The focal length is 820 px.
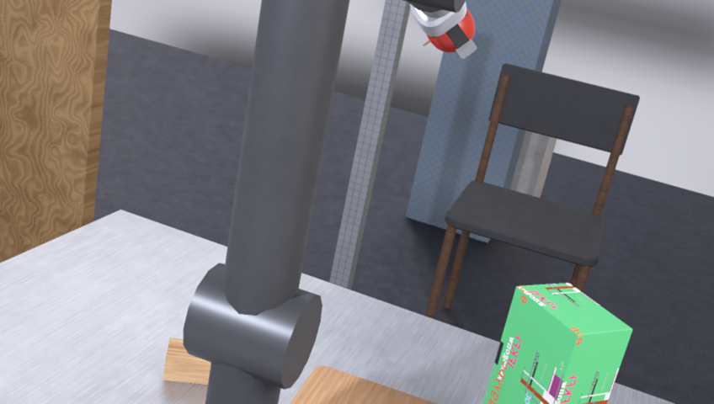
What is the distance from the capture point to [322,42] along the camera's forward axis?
53.9 centimetres

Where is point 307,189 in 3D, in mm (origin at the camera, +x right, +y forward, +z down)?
(-35, 585, -9)

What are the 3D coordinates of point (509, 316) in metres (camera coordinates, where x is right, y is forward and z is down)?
(0.146, 0.779, 0.109)

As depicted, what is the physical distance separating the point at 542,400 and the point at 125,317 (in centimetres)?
48.3

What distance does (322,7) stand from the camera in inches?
20.83

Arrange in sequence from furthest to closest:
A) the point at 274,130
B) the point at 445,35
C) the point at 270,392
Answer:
the point at 445,35, the point at 270,392, the point at 274,130

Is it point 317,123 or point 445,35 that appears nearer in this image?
point 317,123

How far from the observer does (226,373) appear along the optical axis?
2.075ft

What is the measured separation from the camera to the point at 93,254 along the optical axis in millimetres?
1072

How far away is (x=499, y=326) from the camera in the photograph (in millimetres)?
2745

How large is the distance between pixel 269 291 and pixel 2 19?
72.67 inches

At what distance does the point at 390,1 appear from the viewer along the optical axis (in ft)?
6.72

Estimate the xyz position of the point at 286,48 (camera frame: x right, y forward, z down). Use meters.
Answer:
(-0.046, 0.537, -0.101)

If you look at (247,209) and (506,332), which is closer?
(247,209)

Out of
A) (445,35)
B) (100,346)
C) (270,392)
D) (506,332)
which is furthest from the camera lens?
(445,35)

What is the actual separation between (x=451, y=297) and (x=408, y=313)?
173.2cm

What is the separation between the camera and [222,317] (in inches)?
24.12

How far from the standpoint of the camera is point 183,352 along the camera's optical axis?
849 mm

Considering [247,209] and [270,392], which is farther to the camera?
[270,392]

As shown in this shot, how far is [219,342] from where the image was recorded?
0.61m

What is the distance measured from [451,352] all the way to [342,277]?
4.283 ft

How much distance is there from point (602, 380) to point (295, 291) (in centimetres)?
30.9

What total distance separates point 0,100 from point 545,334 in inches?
75.11
